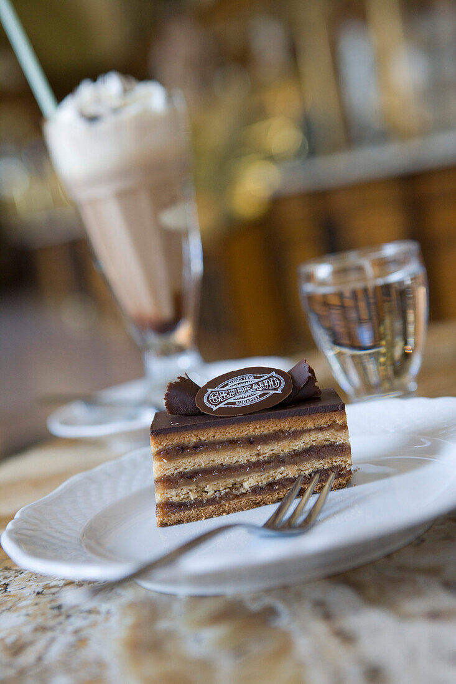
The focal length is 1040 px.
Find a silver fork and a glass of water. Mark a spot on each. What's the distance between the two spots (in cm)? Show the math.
Silver fork: pixel (266, 528), depth ≈ 39.4 cm
Glass of water: pixel (369, 316), depth ≈ 56.5 cm
Gap in the image plane ≈ 10.5 cm
Depth gap = 56.5 - 39.4 = 17.1 cm
Total distance = √(gap in the image plane² + depth gap²) = √(10.5² + 17.1²) = 20.1 cm
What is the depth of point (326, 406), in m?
0.464
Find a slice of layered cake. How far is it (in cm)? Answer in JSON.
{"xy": [245, 442], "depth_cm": 46.5}
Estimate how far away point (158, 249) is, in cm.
69.5
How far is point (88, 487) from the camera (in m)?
0.480
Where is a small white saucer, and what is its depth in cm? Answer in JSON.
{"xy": [134, 416], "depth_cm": 63.2}
